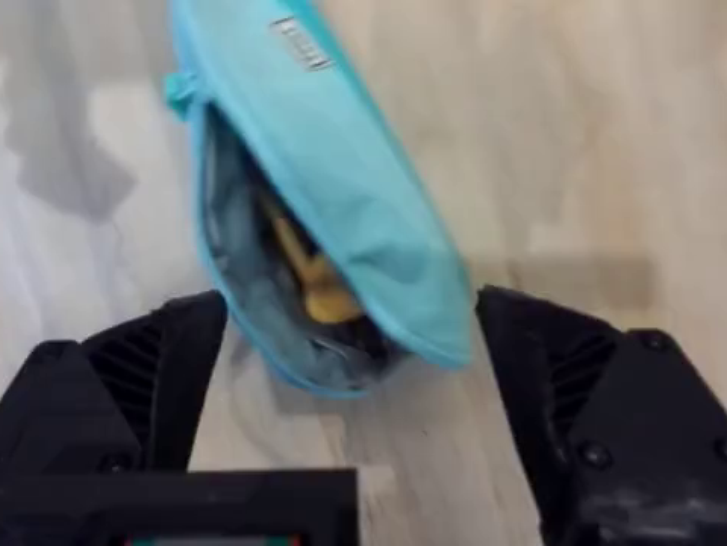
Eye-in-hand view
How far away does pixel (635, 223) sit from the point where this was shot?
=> approximately 0.320 m
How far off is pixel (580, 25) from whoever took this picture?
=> approximately 0.316 m
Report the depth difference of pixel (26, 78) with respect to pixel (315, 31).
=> approximately 0.052 m
